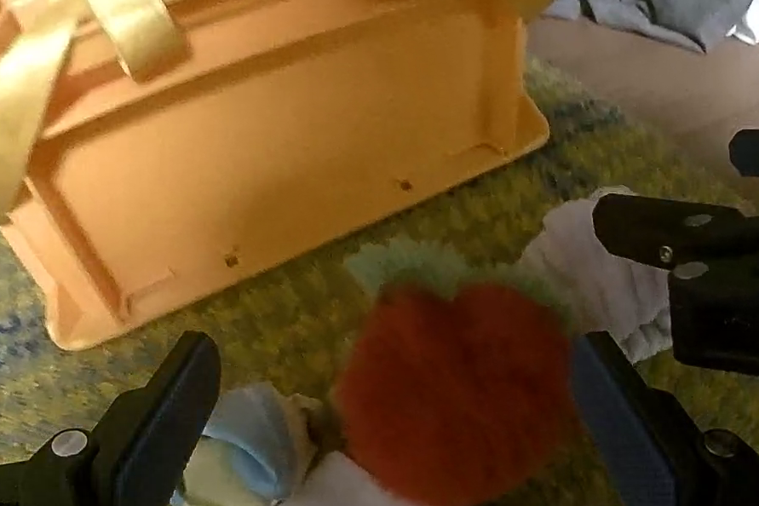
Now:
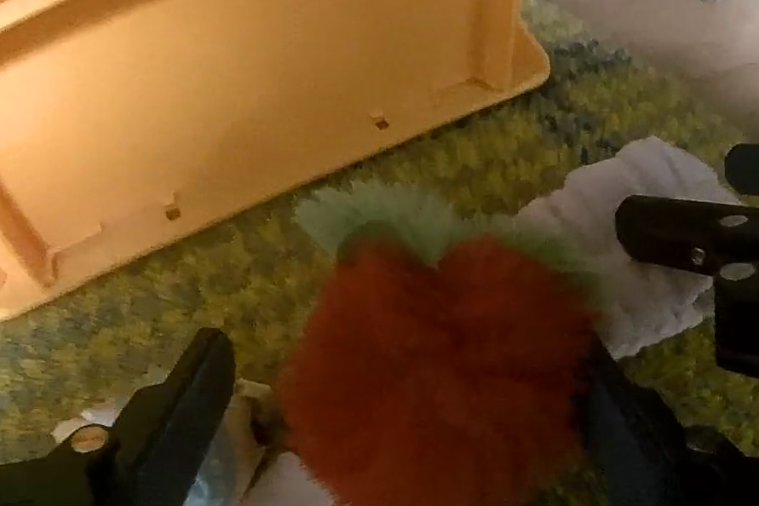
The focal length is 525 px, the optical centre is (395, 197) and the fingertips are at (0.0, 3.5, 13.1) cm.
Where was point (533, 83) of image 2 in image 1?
[535, 144]
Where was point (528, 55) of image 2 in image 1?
[530, 121]
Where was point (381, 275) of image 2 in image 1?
[410, 308]
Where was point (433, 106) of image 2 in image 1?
[449, 169]
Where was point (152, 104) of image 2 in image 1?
[218, 172]
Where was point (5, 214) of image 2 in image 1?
[90, 261]
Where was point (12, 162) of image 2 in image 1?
[97, 218]
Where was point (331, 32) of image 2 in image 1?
[364, 111]
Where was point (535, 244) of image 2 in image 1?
[527, 284]
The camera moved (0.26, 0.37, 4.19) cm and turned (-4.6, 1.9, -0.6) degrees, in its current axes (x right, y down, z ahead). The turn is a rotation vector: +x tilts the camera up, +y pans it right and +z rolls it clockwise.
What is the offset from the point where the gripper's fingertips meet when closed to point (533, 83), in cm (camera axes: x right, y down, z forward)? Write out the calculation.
In image 1: (535, 144)
Lens distortion: too large to triangulate
Depth ~ 24.4 cm
Right of the camera ~ 6.7 cm
Down from the camera ~ -5.6 cm
Offset = (right, down, depth) - fingertips = (6.7, -5.6, 24.4) - (0.0, 3.5, 13.1) = (6.7, -9.1, 11.3) cm
Is that point where the fingertips would close? no
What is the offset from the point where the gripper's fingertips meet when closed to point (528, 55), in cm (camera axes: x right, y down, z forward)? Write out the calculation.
In image 1: (530, 121)
Lens distortion: too large to triangulate
Depth ~ 24.9 cm
Right of the camera ~ 6.7 cm
Down from the camera ~ -7.1 cm
Offset = (right, down, depth) - fingertips = (6.7, -7.1, 24.9) - (0.0, 3.5, 13.1) = (6.7, -10.6, 11.8) cm
Is that point where the fingertips would close? no
